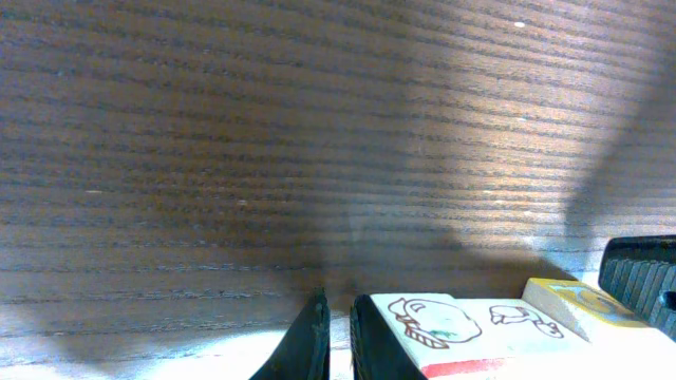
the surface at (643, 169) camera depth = 13 cm.
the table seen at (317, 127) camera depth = 9 cm.
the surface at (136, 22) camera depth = 7 cm.
